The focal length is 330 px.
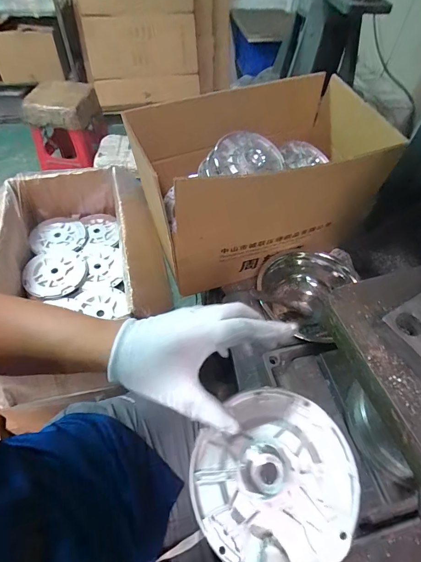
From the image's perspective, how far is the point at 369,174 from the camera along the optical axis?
0.611 metres

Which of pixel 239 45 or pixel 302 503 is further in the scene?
pixel 239 45

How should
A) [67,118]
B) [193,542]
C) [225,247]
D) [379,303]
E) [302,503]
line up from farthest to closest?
[67,118] → [225,247] → [193,542] → [379,303] → [302,503]

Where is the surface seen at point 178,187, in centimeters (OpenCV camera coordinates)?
(-5.1, -14.9, 52.8)

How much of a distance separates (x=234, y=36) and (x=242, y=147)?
5.992 ft

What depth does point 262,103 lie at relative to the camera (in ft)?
2.404

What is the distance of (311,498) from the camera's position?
0.855ft

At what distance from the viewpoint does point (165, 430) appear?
565mm

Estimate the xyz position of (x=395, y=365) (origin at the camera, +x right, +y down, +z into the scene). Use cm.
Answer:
(19.0, 8.6, 34.1)

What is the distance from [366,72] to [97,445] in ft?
5.728

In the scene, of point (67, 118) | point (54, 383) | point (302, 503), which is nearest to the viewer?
point (302, 503)

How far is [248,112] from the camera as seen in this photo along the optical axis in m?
0.743

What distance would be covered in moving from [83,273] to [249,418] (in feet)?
1.889

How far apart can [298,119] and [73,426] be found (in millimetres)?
777

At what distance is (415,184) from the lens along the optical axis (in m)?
0.738

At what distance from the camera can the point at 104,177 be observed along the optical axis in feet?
2.702

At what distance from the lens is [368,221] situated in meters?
0.821

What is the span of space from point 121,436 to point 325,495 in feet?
1.107

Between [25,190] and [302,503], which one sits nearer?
[302,503]

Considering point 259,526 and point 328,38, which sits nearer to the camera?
point 259,526

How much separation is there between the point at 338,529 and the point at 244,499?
0.238ft

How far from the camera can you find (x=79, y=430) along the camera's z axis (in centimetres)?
49.4

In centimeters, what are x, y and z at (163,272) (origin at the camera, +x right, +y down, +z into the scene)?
(-12.0, -2.1, 84.5)
